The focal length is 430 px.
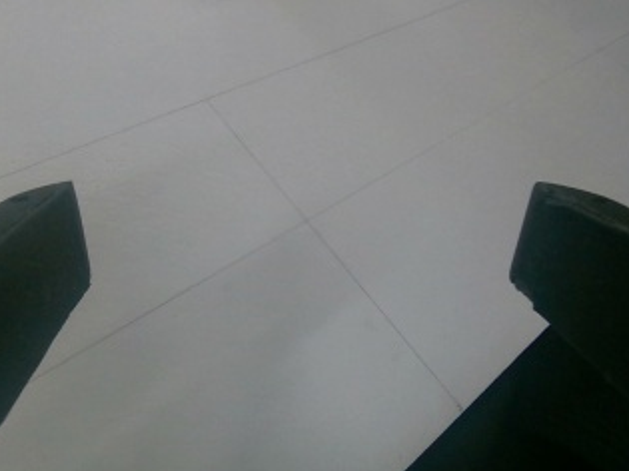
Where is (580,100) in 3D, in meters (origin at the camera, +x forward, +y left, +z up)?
(0.322, -0.185, 0.095)

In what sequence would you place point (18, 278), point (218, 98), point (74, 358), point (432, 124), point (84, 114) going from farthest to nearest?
point (432, 124)
point (218, 98)
point (84, 114)
point (74, 358)
point (18, 278)

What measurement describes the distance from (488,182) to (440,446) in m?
0.149

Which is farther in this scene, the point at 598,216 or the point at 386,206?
the point at 386,206

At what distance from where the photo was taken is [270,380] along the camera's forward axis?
17.4 cm

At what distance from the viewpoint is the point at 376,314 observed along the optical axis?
7.90 inches

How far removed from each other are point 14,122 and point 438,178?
225 mm

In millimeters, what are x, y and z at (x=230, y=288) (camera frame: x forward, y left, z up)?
(188, 37, -23)

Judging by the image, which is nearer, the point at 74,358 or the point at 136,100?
the point at 74,358

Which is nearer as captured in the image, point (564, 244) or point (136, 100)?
point (564, 244)

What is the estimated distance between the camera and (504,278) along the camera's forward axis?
0.229 meters

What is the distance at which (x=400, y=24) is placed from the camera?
318 millimetres

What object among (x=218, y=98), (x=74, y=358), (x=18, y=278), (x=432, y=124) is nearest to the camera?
(x=18, y=278)

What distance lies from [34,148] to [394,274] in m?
0.185

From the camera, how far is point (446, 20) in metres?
0.333

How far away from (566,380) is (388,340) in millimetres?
84

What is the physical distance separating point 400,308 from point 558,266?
0.126 m

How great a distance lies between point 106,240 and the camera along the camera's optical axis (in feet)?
0.605

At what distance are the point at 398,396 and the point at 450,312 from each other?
50 mm

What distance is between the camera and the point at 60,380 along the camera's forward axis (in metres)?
0.153

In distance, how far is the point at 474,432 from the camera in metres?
0.186

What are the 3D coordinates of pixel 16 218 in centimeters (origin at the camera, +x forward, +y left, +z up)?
(6.4, 4.7, 0.3)

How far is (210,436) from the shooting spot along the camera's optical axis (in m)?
0.158
